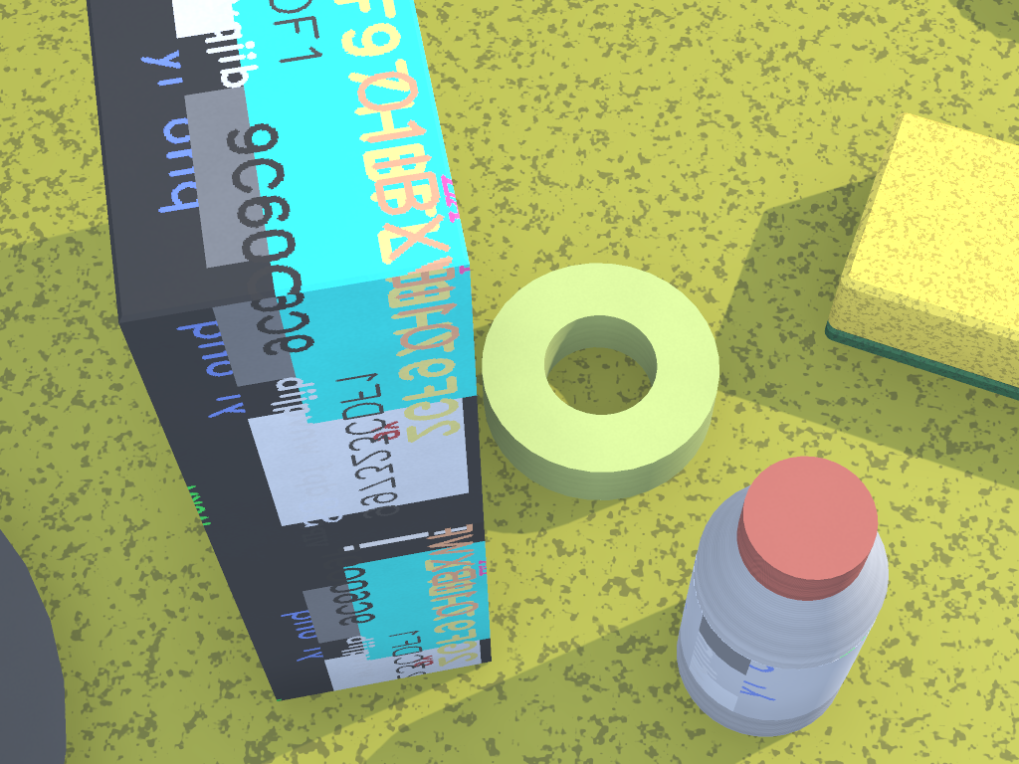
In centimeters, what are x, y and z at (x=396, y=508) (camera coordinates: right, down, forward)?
(-2.4, 2.7, 37.1)

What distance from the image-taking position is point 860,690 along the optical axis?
18.39 inches

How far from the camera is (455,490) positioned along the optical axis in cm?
36.9

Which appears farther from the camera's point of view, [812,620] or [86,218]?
[86,218]

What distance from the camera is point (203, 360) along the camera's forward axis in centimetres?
30.1

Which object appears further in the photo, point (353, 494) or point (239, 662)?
point (239, 662)

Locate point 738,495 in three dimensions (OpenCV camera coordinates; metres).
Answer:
(0.055, 0.027, 0.418)

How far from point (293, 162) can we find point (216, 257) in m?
0.022

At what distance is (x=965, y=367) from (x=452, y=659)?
6.71 inches

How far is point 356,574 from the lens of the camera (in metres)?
0.399

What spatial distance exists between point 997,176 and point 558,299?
0.433 ft

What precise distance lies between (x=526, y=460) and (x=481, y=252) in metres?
0.078

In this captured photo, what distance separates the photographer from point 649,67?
565 mm

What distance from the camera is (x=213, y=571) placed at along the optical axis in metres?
0.485

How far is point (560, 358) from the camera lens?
0.514 meters

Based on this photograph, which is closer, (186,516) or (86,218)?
(186,516)

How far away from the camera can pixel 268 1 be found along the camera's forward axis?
31.5 cm
